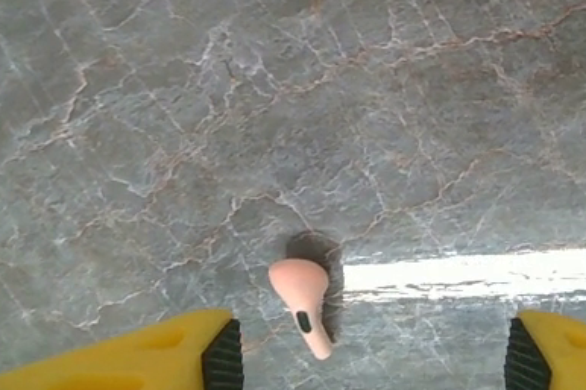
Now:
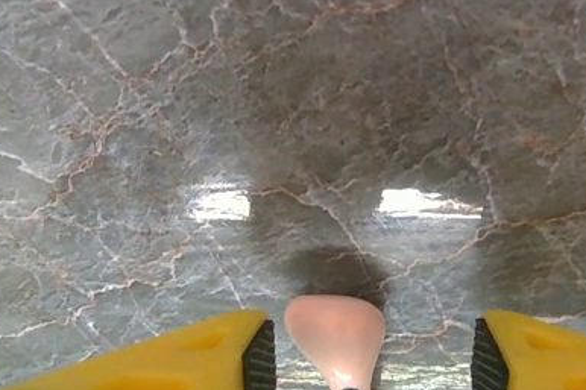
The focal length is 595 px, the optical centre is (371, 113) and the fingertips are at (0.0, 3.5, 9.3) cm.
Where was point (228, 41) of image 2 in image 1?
[233, 110]
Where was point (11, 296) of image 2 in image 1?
[120, 274]
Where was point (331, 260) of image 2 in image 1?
[297, 239]
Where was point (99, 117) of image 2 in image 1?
[170, 156]
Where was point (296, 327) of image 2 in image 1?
[278, 286]
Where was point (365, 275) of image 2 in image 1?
[317, 249]
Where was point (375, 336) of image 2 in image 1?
[319, 283]
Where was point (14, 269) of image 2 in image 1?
[122, 254]
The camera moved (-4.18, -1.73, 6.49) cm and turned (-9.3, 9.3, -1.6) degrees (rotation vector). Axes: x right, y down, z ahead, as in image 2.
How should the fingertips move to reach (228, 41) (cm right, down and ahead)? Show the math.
Match in image 1: (233, 110)
Lens distortion: small
Corrected for the turn = (233, 110) rotated by (9.3, -9.3, 1.6) degrees = (125, 4)
Disparity in x = 125 - 228 = -103 px
Pixels from centre = 125 - 371 = -246 px
Depth = (focal length · move right - pixels from centre · move ahead) / disparity = (595 · (-4.18) - (-246) · 6.49) / (-103) = (-2487.1 - (-1596.54)) / (-103) = -890.56 / (-103) = 8.6 cm
Right of the camera = (x - centre x) · depth / focal length = (228 - 371) · 8.6 / 595 = -2.1 cm
Down from the camera = (y - centre y) · depth / focal length = (41 - 113) · 8.6 / 595 = -1.0 cm
Offset = (right, down, depth) - fingertips = (-2.1, -1.0, 8.6) - (0.0, 3.5, 9.3) = (-2.1, -4.5, -0.7) cm
Between the fingers? no
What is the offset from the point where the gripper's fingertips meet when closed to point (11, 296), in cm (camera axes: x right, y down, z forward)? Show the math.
Match in image 1: (120, 274)
Lens distortion: small
Corrected for the turn = (120, 274) rotated by (9.3, -9.3, 1.6) degrees = (3, 174)
Disparity in y = 174 - 296 = -122 px
Pixels from centre = 174 - 113 = 61 px
Depth = (focal length · move down - pixels from centre · move ahead) / disparity = (595 · (-1.73) - 61 · 6.49) / (-122) = (-1029.35 - 395.89) / (-122) = -1425.24 / (-122) = 11.7 cm
Right of the camera = (x - centre x) · depth / focal length = (11 - 371) · 11.7 / 595 = -7.1 cm
Down from the camera = (y - centre y) · depth / focal length = (296 - 113) · 11.7 / 595 = 3.6 cm
Offset = (right, down, depth) - fingertips = (-7.1, 3.6, 11.7) - (0.0, 3.5, 9.3) = (-7.1, 0.1, 2.4) cm
Between the fingers? no
